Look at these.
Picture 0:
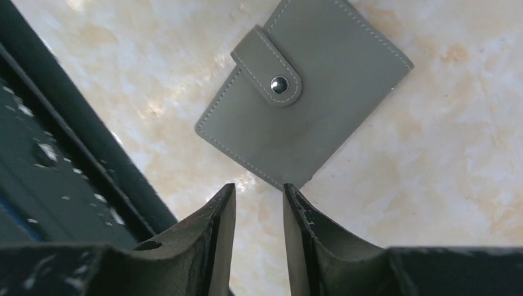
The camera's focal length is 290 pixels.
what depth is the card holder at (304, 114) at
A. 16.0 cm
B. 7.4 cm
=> A.
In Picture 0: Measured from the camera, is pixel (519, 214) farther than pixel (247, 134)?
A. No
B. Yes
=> B.
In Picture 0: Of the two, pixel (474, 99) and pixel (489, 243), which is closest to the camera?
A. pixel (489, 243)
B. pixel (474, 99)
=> B.
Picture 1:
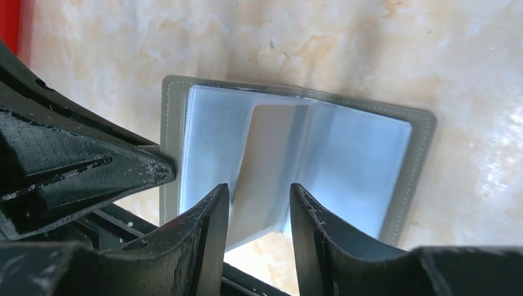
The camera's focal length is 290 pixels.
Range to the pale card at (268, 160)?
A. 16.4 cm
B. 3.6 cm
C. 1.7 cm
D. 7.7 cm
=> A.
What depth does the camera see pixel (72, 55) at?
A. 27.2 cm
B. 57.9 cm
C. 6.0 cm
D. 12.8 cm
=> A.
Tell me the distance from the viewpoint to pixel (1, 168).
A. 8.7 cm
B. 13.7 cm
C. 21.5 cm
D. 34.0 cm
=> B.
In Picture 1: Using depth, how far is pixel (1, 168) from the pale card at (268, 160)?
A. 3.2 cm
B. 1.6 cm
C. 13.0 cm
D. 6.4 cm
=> C.
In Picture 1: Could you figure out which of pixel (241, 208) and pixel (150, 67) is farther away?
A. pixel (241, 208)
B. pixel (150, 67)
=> B.
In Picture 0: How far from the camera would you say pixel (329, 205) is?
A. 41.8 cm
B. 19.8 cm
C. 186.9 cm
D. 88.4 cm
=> B.
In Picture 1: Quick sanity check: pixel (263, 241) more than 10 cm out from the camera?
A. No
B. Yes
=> B.
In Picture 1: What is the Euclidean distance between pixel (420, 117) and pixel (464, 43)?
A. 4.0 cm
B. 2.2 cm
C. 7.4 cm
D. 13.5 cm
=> A.
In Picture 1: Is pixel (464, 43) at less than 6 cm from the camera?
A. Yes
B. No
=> B.
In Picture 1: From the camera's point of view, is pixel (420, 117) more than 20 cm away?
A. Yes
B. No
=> B.
